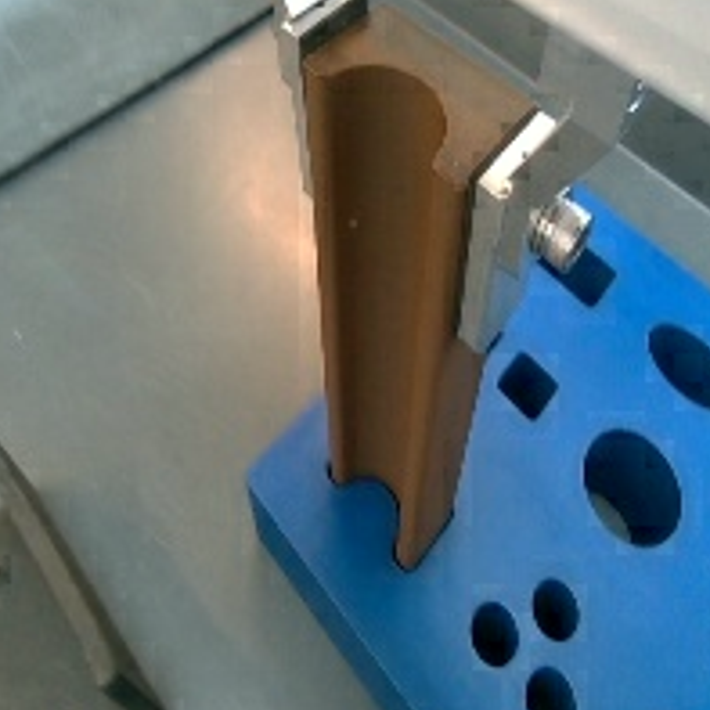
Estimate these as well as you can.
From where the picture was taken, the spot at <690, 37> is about seventy millimetres away.
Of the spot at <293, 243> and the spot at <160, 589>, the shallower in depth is the spot at <160, 589>.
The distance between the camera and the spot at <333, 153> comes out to one hundred twenty-nine millimetres.
